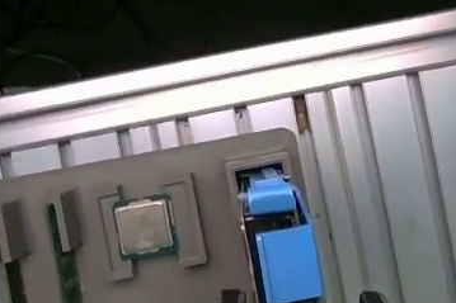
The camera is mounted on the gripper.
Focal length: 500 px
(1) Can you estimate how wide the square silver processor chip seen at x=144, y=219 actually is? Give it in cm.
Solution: I'd put it at 3.4 centimetres.
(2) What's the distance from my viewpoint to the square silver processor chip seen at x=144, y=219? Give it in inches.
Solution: 12.4 inches.
